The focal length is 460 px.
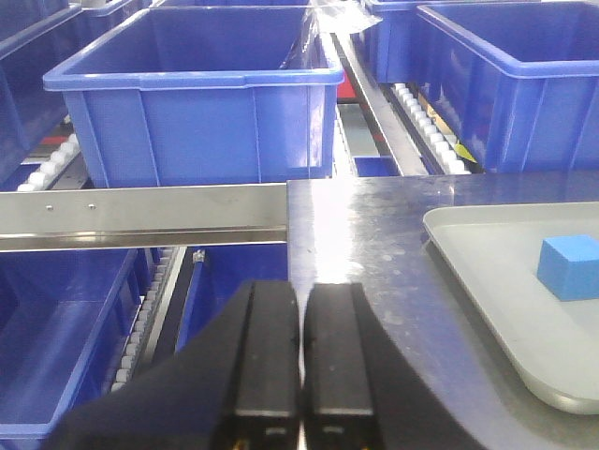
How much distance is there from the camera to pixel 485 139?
0.649 meters

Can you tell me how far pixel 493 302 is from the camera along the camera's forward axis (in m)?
0.350

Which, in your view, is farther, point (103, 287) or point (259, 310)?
point (103, 287)

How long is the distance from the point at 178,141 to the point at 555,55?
83.8 cm

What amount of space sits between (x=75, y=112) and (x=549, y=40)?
927mm

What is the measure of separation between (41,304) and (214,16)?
850mm

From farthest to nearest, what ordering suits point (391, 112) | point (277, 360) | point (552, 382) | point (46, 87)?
point (391, 112), point (46, 87), point (552, 382), point (277, 360)

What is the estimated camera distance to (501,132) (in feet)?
1.999

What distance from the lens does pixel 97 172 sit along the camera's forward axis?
61.5cm

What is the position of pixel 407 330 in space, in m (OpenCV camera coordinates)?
(0.086, 0.089, 0.333)

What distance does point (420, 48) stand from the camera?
3.161 ft

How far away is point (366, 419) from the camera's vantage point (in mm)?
73

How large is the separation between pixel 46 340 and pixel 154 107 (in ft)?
2.620

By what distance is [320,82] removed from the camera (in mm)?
549

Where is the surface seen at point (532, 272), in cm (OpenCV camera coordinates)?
(20.1, 5.5, 38.5)

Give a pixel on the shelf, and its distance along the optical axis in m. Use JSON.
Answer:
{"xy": [141, 211], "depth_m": 0.630}

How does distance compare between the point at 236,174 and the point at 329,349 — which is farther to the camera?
the point at 236,174

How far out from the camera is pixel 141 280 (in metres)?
1.059
